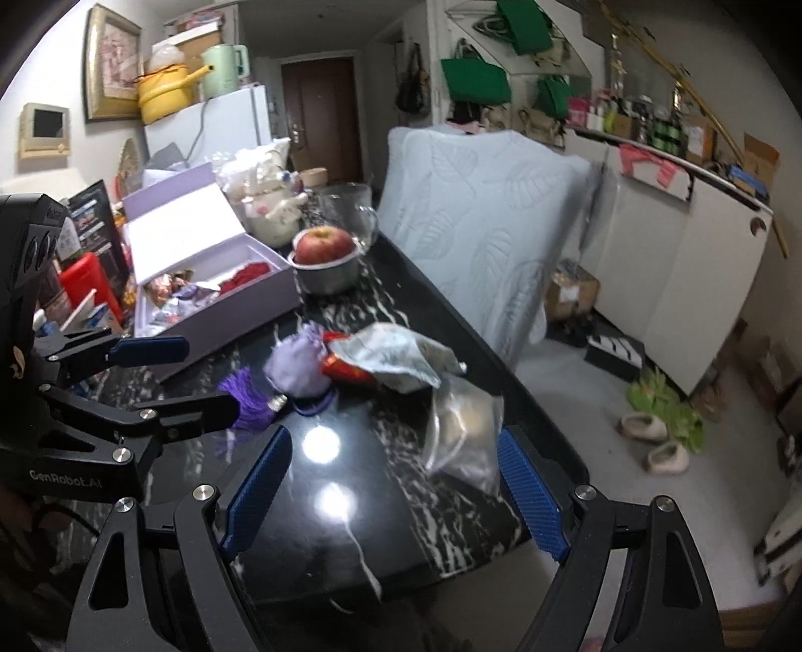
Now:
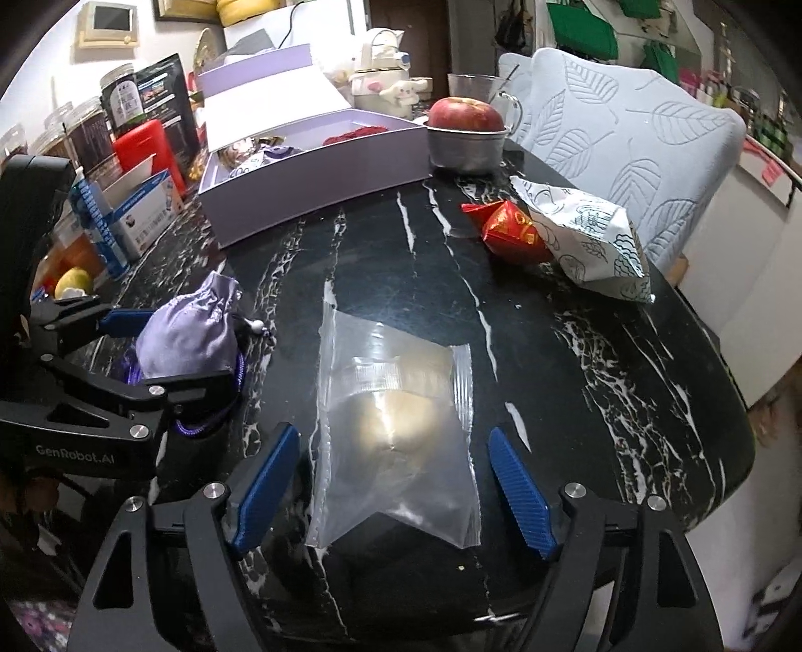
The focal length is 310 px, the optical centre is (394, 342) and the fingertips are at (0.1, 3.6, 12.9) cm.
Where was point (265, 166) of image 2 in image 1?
[179, 318]
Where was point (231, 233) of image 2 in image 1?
[164, 370]
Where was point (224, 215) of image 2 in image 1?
[156, 360]
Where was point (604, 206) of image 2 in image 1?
[400, 343]
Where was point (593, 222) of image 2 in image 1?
[393, 359]
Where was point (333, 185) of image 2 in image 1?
[228, 326]
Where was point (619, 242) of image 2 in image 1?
[416, 367]
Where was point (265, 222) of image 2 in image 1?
[186, 362]
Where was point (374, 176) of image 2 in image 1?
[257, 315]
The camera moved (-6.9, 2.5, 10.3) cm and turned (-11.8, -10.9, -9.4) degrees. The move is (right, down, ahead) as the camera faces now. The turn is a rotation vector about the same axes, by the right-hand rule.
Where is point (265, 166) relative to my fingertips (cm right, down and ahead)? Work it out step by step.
Match in image 1: (179, 318)
Lens distortion: too large to triangulate
Depth ≈ 20.9 cm
Right of the camera ≈ -10.7 cm
Down from the camera ≈ -14.5 cm
From the fingertips = (right, down, depth) - fingertips = (-10.7, -14.5, 20.9) - (0.1, 3.6, 12.9) = (-10.8, -18.1, 8.0) cm
Between the fingers? no
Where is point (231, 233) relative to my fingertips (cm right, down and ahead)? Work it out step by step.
Match in image 1: (164, 370)
Lens distortion: too large to triangulate
Depth ≈ 23.5 cm
Right of the camera ≈ -14.4 cm
Down from the camera ≈ -9.7 cm
From the fingertips = (right, down, depth) - fingertips = (-14.4, -9.7, 23.5) - (0.1, 3.6, 12.9) = (-14.5, -13.3, 10.6) cm
Between the fingers? no
